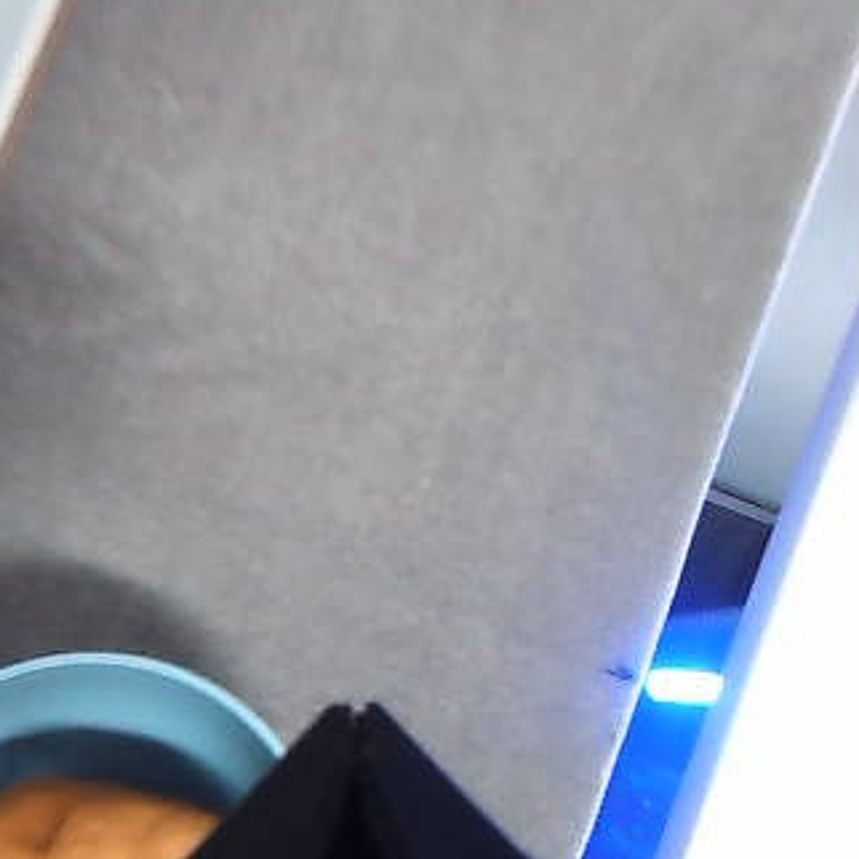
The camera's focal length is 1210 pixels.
**Question:** Which way to the blue bowl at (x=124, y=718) from the tool tip, left or right?
**Answer:** left

